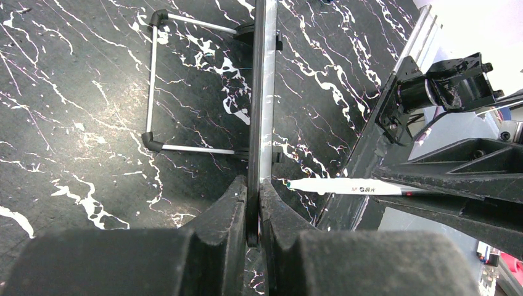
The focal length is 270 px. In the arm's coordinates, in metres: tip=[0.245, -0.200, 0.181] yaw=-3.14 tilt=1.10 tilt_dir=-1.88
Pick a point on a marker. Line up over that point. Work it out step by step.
Marker: pixel (337, 185)
Spot straight below the gripper: (175, 184)
Gap right in the image ≈ 0.048 m
Gap up in the image ≈ -0.002 m
Image right, in the arm's axes = (cos(yaw), sin(yaw)) = (cos(-3.14), sin(-3.14)) = (-1.000, -0.002)
Image up, in the arm's axes = (-sin(yaw), cos(yaw)) = (0.002, -1.000)
Move = gap right * image right + gap up * image up = 0.048 * (-1.000, -0.002) + (-0.002) * (0.002, -1.000) = (-0.048, 0.002) m
New position = tip + move = (0.245, -0.200) + (-0.048, 0.002) = (0.197, -0.198) m
Distance to move = sqrt((-0.048)^2 + 0.002^2) = 0.048 m
Lined up already (within 0.02 m)? 0.048 >= 0.02, so no
